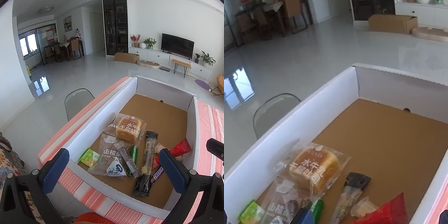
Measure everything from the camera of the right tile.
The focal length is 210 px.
Input: Depth to pixel (277,3), please. I need it in inches. Reply in plain English.
Output: Relative to the camera, pixel (277,3) sits at a depth of 134.3 inches.
Input: Is pixel (371,63) further back in the scene than pixel (293,133)? Answer yes or no.
Output: yes
Input: Which sits in front relative to the camera, pixel (251,15) or pixel (362,97)? Reply in plain English.
Output: From the camera's viewpoint, the closer of pixel (251,15) and pixel (362,97) is pixel (362,97).
Input: If you measured straight from pixel (239,202) to pixel (293,133) with a ruler, what would you get (inches)? Reply in plain English.
Output: The vector from pixel (239,202) to pixel (293,133) has a length of 6.7 inches.
Input: Of pixel (418,212) and pixel (239,202), which lies nearer to the camera? Reply in plain English.
Output: Between pixel (418,212) and pixel (239,202), the lens is nearest to pixel (418,212).
Input: Pixel (418,212) and pixel (371,63): distance (inches)? Reply in plain English.
Output: Pixel (418,212) and pixel (371,63) sit about 74.5 inches from each other.
